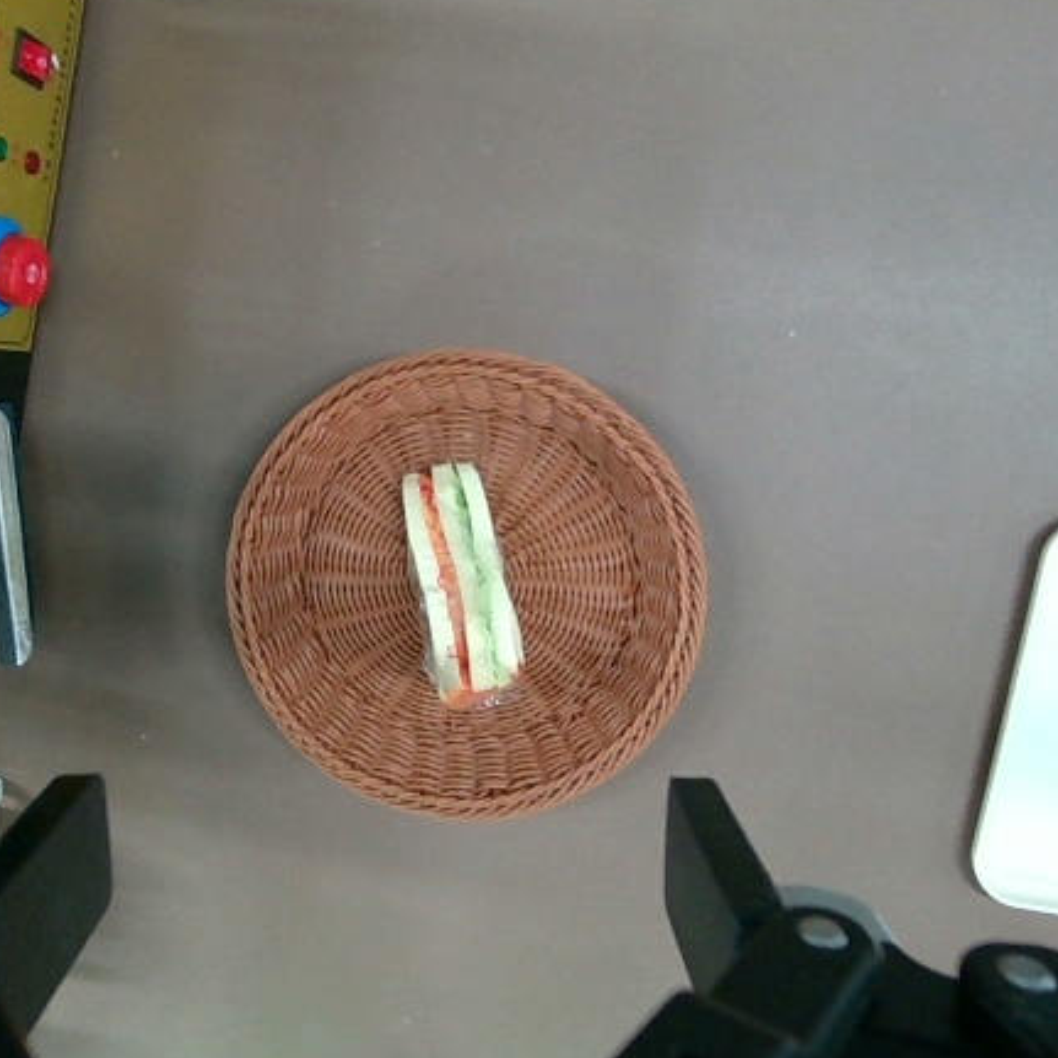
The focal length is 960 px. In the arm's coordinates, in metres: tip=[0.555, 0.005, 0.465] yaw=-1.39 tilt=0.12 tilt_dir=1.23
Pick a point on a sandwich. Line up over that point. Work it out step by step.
Sandwich: pixel (460, 585)
Going straight down, the gripper lands at: (514, 492)
Offset right in the picture ≈ -0.028 m
Offset up in the picture ≈ -0.045 m
Picture right, in the arm's axes = (cos(yaw), sin(yaw)) = (cos(-1.39), sin(-1.39)) = (0.180, -0.984)
Picture up, in the arm's axes = (-sin(yaw), cos(yaw)) = (0.984, 0.180)
Move = offset right × picture right + offset up × picture up = -0.028 × (0.180, -0.984) + (-0.045) × (0.984, 0.180) = (-0.049, 0.019) m
New position = tip + move = (0.555, 0.005) + (-0.049, 0.019) = (0.506, 0.024) m
Length of the move = √((-0.049)² + 0.019²) = 0.053 m
Lined up already (within 0.02 m)? 0.053 ≥ 0.02, so no
